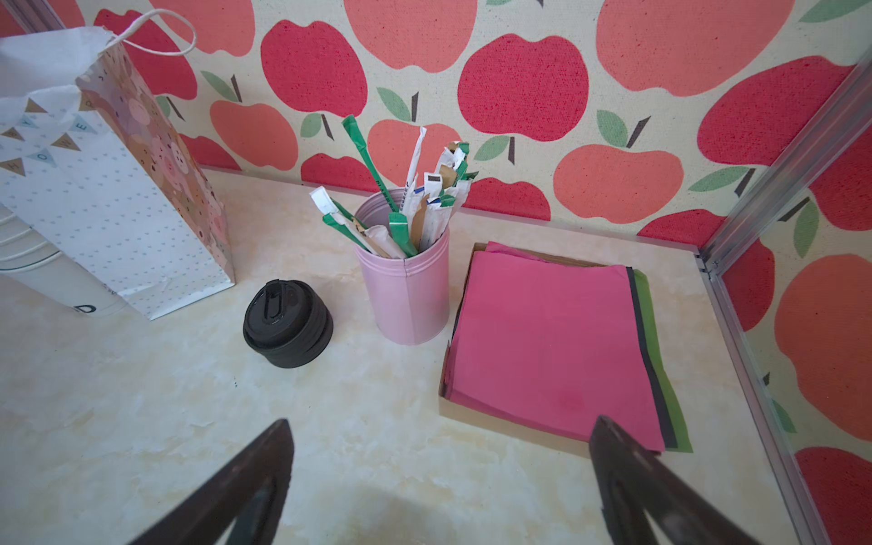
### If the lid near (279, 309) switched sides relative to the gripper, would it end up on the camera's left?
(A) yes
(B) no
(B) no

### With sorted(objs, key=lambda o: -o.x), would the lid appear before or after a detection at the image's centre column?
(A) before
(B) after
(B) after

